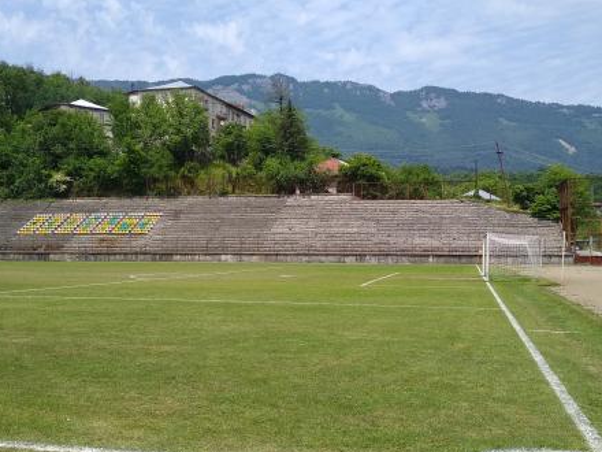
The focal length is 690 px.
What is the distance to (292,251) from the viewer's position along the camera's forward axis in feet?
161

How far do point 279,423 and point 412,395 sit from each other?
169 centimetres

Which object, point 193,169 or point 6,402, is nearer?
point 6,402

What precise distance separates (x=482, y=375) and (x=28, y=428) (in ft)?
16.1

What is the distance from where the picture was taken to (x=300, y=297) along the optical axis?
728 inches

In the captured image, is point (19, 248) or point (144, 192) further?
point (144, 192)

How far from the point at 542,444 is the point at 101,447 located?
11.1 feet

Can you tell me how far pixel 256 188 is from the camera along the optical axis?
67.7 m

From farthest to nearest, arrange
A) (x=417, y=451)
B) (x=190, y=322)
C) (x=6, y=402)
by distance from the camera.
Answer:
(x=190, y=322), (x=6, y=402), (x=417, y=451)

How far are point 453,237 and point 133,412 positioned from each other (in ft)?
142

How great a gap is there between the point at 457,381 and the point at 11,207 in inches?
2452

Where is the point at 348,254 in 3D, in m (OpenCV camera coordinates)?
(3.22, 1.90, 46.91)

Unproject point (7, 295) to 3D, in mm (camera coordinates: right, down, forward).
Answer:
(-8045, 1887, 19118)

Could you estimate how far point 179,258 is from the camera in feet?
162

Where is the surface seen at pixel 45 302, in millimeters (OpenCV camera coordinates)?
(-6265, 1859, 17114)

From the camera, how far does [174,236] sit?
53640 mm

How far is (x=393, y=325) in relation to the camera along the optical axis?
12723mm

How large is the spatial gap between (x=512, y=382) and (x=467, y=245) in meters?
39.9

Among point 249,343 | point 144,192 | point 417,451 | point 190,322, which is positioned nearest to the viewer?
point 417,451

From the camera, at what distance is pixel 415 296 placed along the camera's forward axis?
19.3 metres

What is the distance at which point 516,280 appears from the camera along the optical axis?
2804cm

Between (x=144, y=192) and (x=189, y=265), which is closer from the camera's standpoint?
(x=189, y=265)

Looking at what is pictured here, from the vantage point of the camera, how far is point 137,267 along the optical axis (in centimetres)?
3921
